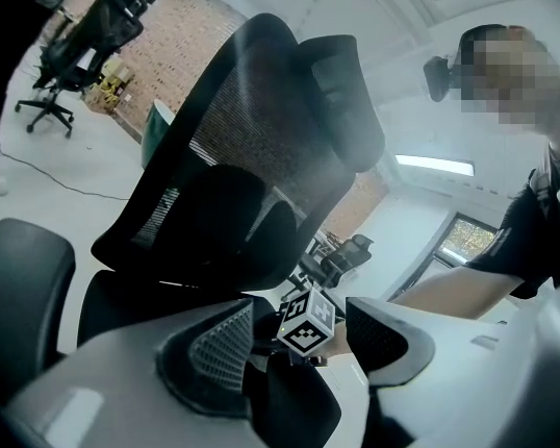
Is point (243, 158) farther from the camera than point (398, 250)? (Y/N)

N.

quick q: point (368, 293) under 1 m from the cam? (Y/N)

N.

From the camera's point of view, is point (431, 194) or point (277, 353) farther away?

Point (431, 194).

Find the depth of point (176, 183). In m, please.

0.224 m.

